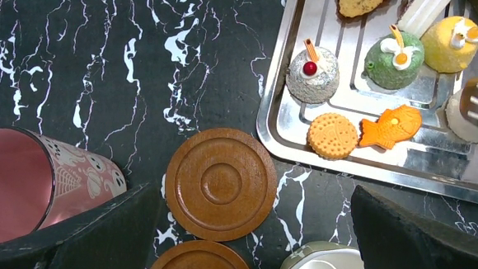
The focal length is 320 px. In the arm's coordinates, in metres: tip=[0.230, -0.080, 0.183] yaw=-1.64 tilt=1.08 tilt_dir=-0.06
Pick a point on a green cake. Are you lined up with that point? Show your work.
Green cake: at (392, 63)
Going straight down, the gripper lands at: (261, 206)
Offset right in the image ~ 0.125 m
Offset up in the image ~ 0.131 m
Image right, in the arm's axes = (cos(yaw), sin(yaw)) = (cos(-1.64), sin(-1.64)) = (-0.069, -0.998)
Image up, in the arm's axes = (-sin(yaw), cos(yaw)) = (0.998, -0.069)
Move = offset right * image right + offset up * image up = 0.125 * (-0.069, -0.998) + 0.131 * (0.998, -0.069) = (0.122, -0.134) m
New position = tip + move = (0.230, -0.080) + (0.122, -0.134) = (0.352, -0.214) m
Length of the move = sqrt(0.122**2 + (-0.134)**2) = 0.181 m
Lined up (within 0.02 m)? 0.181 >= 0.02, so no
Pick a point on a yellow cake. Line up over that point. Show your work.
Yellow cake: at (451, 41)
Going straight down, the gripper lands at: (261, 206)
Offset right in the image ~ 0.184 m
Offset up in the image ~ 0.155 m
Image right, in the arm's axes = (cos(yaw), sin(yaw)) = (cos(-1.64), sin(-1.64)) = (-0.069, -0.998)
Image up, in the arm's axes = (-sin(yaw), cos(yaw)) = (0.998, -0.069)
Move = offset right * image right + offset up * image up = 0.184 * (-0.069, -0.998) + 0.155 * (0.998, -0.069) = (0.142, -0.194) m
New position = tip + move = (0.230, -0.080) + (0.142, -0.194) = (0.372, -0.274) m
Length of the move = sqrt(0.142**2 + (-0.194)**2) = 0.240 m
Lined up to begin with (within 0.02 m)? 0.240 >= 0.02, so no
